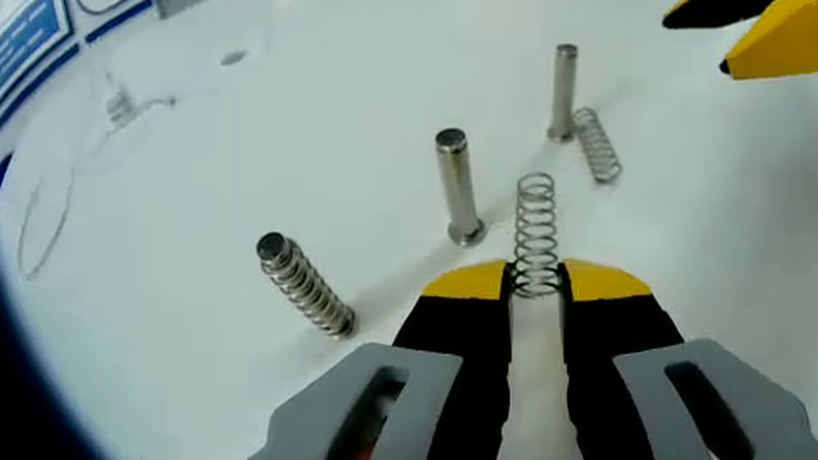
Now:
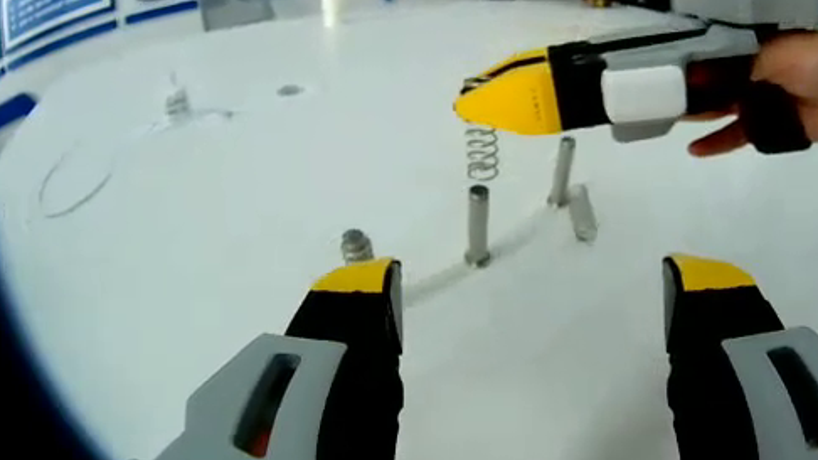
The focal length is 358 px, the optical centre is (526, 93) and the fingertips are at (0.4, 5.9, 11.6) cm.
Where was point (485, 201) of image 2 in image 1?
[463, 151]
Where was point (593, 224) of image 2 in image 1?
[612, 160]
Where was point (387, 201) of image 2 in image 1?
[358, 169]
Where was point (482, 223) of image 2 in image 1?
[463, 182]
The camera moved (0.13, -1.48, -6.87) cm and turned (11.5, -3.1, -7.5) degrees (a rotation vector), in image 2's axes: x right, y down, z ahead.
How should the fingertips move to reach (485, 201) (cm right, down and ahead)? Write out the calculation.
Match in image 1: (463, 151)
Lens distortion: too large to triangulate
Estimated depth ≈ 19.0 cm
Right of the camera ≈ -2.2 cm
Down from the camera ≈ 5.9 cm
Offset = (right, down, depth) - fingertips = (-2.2, 5.9, 19.0) - (0.4, 5.9, 11.6) = (-2.6, 0.0, 7.4) cm
Is that point where the fingertips would close? no
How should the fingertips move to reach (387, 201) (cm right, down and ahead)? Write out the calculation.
Match in image 1: (358, 169)
Lens distortion: too large to triangulate
Estimated depth ≈ 25.2 cm
Right of the camera ≈ -10.6 cm
Down from the camera ≈ 8.3 cm
Offset = (right, down, depth) - fingertips = (-10.6, 8.3, 25.2) - (0.4, 5.9, 11.6) = (-11.0, 2.4, 13.6) cm
Is that point where the fingertips would close? no
